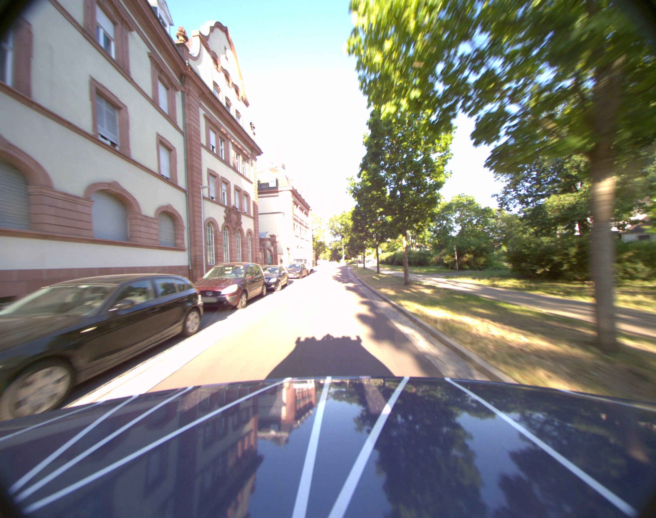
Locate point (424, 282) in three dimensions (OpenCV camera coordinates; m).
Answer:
(5.55, 1.22, 13.47)

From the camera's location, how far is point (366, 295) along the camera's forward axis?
35.9 ft

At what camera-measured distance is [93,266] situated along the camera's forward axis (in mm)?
9121

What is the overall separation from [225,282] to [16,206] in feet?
21.5

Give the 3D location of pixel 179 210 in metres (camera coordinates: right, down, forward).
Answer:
(-10.03, -3.41, 15.41)

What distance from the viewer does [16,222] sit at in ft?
23.1

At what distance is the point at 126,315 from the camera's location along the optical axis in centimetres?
339

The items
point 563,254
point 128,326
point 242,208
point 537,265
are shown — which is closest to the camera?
point 128,326

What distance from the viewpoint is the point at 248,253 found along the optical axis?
2626 centimetres

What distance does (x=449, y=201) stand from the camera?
79.0 metres

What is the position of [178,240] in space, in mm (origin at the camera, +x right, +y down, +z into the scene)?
(-10066, -1405, 15342)

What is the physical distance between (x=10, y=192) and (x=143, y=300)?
7.46 meters

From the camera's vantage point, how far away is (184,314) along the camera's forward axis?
493cm

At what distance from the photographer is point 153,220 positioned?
12750 mm

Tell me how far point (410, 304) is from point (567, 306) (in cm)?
411

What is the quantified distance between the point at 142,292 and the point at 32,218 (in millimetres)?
7329

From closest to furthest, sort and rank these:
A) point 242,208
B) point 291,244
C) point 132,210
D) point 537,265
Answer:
point 537,265 < point 132,210 < point 242,208 < point 291,244

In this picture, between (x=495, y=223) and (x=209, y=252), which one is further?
(x=495, y=223)

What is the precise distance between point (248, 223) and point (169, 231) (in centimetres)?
1066

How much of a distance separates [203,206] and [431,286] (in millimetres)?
16955

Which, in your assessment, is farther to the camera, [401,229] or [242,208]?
[242,208]

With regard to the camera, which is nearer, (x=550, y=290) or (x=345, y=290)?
(x=550, y=290)

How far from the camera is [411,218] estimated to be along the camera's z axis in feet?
31.9
